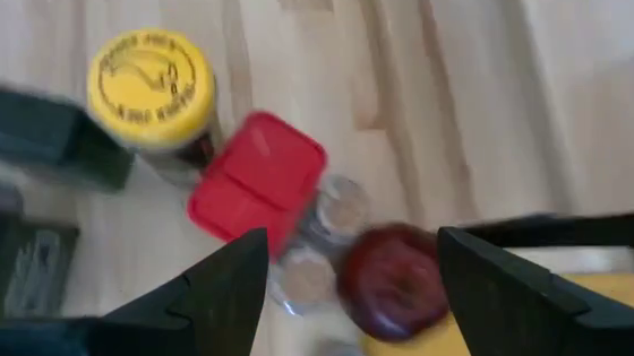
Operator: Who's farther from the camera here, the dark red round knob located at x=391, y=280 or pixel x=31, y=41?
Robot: Pixel x=31, y=41
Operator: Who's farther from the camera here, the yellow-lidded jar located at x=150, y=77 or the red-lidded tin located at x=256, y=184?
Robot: The red-lidded tin
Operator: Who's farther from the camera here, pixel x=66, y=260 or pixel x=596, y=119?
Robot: Pixel x=596, y=119
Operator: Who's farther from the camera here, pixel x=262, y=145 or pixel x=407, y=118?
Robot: Pixel x=407, y=118
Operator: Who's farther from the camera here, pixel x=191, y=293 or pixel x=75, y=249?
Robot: Pixel x=75, y=249
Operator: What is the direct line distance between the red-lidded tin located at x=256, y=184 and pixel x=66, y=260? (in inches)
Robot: Approx. 5.2 in
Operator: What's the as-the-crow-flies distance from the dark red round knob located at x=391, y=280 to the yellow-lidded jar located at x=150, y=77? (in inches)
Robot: Approx. 5.8 in
